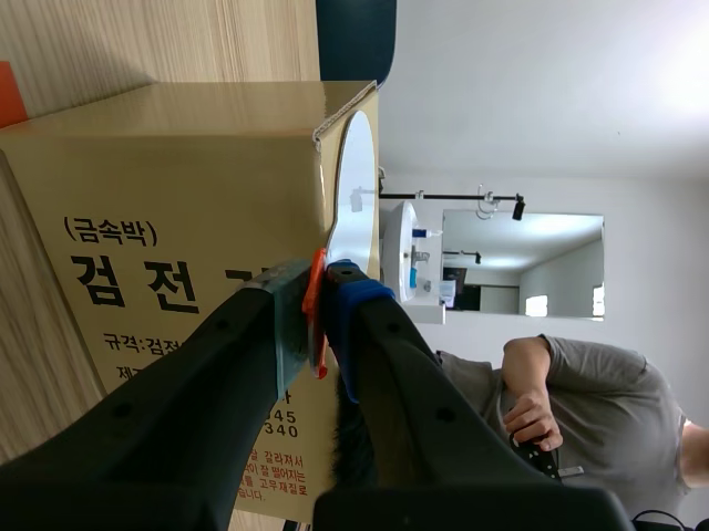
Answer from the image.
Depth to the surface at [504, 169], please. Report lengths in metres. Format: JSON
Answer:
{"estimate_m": 2.40}
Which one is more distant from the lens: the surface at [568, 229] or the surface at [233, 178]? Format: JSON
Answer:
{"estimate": "surface at [568, 229]"}
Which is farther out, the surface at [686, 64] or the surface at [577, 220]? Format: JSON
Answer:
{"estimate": "surface at [577, 220]"}
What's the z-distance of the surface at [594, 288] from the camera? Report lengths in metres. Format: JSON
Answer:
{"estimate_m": 2.41}
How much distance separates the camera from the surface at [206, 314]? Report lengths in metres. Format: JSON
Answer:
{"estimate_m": 0.14}
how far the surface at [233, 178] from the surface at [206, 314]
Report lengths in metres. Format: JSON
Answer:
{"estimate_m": 0.05}
